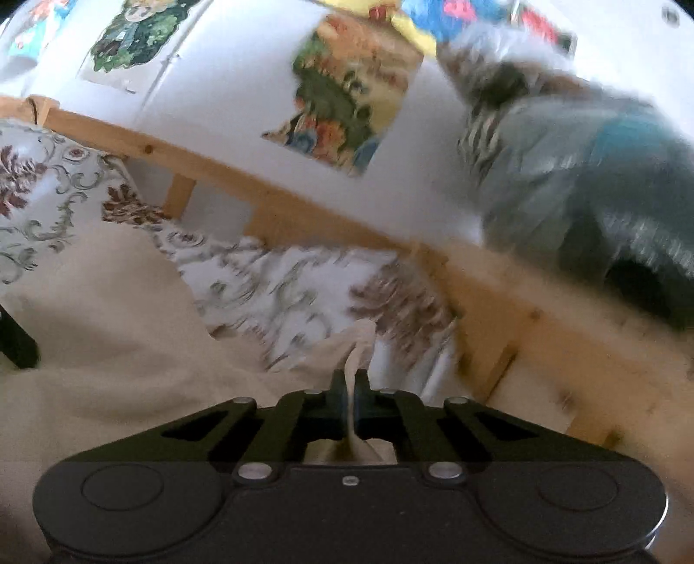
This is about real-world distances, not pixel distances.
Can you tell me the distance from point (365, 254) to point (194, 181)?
0.372 metres

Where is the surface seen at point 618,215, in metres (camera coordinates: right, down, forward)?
(0.261, -0.082, 0.231)

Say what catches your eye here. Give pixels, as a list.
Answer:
- beige garment (108, 347)

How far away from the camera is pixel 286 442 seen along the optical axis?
0.065 meters

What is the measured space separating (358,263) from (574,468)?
47.9cm

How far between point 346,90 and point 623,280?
65.1cm

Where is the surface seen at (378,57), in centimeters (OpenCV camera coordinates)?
(6.0, -56.2, 60.0)

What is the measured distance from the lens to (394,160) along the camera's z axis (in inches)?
26.73

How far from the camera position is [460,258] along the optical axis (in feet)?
2.032

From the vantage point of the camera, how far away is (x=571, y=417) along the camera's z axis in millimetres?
265

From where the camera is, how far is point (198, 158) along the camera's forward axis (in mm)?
550

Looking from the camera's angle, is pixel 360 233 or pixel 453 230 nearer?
pixel 360 233

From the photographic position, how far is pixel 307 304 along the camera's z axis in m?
0.419

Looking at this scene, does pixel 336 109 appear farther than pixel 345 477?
Yes

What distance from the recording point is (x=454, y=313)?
50.8cm

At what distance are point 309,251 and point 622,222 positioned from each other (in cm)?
46.6

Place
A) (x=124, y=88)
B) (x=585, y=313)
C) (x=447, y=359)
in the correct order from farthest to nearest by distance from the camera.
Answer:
(x=124, y=88) > (x=447, y=359) > (x=585, y=313)

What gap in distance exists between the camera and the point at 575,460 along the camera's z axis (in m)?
0.051
